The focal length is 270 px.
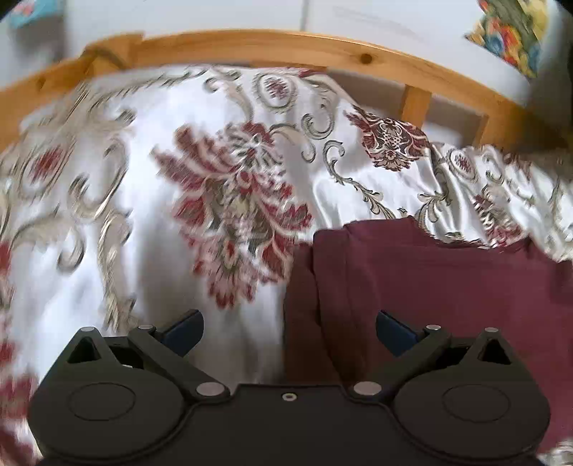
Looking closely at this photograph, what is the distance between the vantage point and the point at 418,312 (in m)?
0.221

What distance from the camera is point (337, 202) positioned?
0.296 metres

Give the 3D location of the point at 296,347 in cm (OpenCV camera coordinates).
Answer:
(0.5, 7.4, 19.3)

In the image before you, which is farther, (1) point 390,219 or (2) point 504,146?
(2) point 504,146

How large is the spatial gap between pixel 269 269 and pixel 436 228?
0.209 meters

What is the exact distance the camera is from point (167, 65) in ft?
1.085

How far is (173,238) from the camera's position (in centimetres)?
17.9

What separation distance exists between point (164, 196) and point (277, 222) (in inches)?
4.29

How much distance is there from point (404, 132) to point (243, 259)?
35.0cm

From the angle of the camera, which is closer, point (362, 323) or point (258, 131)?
point (362, 323)

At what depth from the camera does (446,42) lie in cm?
33.5

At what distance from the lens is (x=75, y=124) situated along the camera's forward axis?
0.177 meters

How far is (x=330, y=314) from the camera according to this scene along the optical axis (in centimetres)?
21.1

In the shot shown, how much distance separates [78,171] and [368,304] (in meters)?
0.267

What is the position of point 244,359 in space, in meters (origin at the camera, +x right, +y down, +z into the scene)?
(-0.032, 0.078, 0.177)

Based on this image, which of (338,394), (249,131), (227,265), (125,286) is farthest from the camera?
(249,131)

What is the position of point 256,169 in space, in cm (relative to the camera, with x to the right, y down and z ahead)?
(-3.2, -8.0, 26.1)

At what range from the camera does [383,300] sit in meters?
0.224

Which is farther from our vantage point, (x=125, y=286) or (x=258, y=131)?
(x=258, y=131)

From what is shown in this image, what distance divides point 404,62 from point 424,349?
447 mm

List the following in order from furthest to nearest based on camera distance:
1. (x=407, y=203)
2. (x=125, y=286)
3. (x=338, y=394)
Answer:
(x=407, y=203), (x=125, y=286), (x=338, y=394)

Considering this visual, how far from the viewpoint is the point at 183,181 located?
19.8 cm

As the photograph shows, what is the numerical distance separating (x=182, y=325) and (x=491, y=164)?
53.4 centimetres
